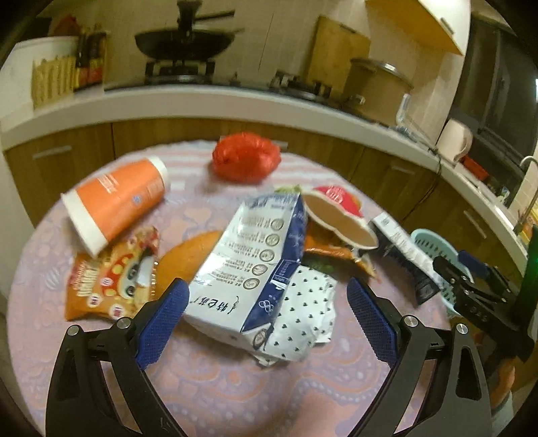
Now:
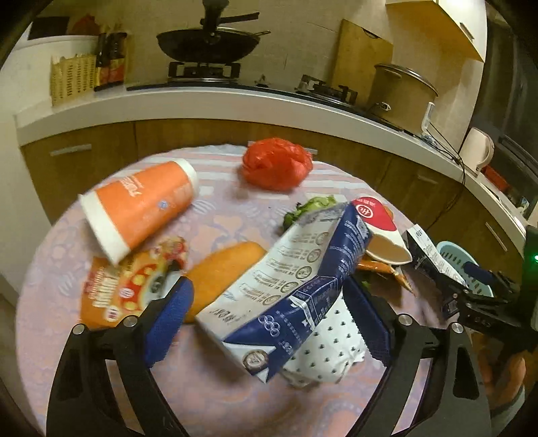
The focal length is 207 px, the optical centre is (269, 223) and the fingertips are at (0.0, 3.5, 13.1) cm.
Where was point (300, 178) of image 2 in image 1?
[268, 170]
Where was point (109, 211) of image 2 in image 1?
[89, 208]
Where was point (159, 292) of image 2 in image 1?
[135, 278]
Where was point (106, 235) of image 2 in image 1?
[86, 230]
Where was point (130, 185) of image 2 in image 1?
[107, 183]
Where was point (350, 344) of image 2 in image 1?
[312, 324]
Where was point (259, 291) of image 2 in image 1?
[230, 274]
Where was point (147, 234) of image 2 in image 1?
[123, 227]
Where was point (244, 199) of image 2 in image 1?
[214, 192]
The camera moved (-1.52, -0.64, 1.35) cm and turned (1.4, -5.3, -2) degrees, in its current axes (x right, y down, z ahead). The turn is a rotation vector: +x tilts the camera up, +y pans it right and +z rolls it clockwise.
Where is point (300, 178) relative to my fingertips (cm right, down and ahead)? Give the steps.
In image 1: (268, 170)
Lens distortion: too large to triangulate
Estimated depth ≈ 27.4 cm
Right of the camera ≈ 4.3 cm
Down from the camera ≈ -6.1 cm
Offset = (right, down, depth) − fingertips = (4.3, -6.1, 27.4) − (0.0, 3.5, 13.1) = (4.3, -9.6, 14.3) cm
Would the fingertips close on that exact spot? no
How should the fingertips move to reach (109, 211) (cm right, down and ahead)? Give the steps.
In image 1: (89, 208)
Lens distortion: too large to triangulate
Estimated depth ≈ 13.0 cm
Right of the camera ≈ -12.8 cm
Down from the camera ≈ -0.9 cm
Offset = (right, down, depth) − fingertips = (-12.8, -0.9, 13.0) − (0.0, 3.5, 13.1) = (-12.8, -4.4, -0.1) cm
Would the fingertips close on that exact spot? no
